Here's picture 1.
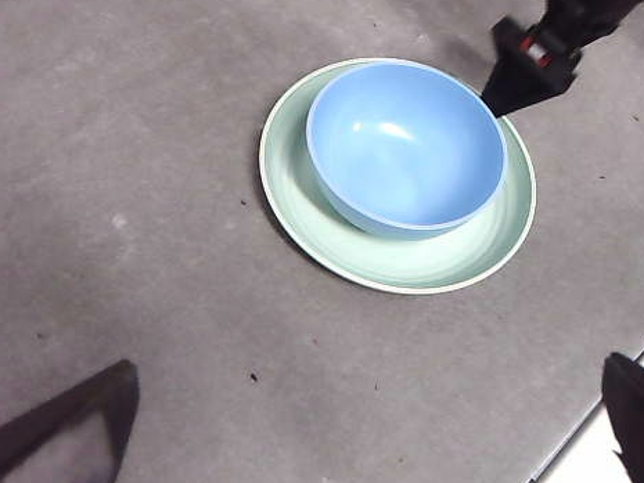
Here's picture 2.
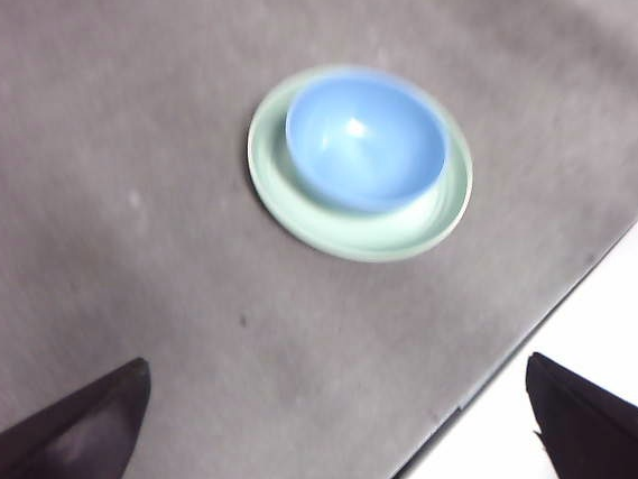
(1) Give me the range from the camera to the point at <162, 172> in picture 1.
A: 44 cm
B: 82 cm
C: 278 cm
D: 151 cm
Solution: A
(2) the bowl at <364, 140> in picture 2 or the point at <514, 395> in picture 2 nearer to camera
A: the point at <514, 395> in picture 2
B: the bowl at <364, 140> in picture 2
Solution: A
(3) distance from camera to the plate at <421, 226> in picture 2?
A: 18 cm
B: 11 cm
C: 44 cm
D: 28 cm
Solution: C
